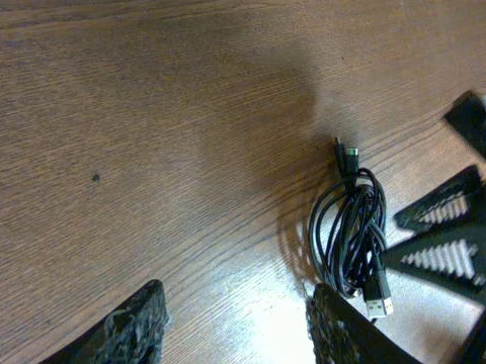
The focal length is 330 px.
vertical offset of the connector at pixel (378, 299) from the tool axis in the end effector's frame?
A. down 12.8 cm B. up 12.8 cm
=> A
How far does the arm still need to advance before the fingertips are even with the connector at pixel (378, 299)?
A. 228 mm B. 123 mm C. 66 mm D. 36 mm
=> B
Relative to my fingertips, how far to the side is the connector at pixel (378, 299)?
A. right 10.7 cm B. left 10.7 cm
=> A
